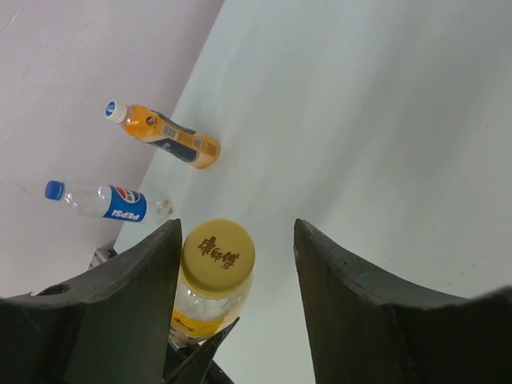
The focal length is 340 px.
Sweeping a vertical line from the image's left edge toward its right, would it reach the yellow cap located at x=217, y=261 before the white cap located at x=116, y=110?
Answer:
No.
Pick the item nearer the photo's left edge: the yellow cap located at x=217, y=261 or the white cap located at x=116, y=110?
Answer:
The white cap.
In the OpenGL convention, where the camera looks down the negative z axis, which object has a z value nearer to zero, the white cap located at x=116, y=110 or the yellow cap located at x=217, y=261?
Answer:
The yellow cap.
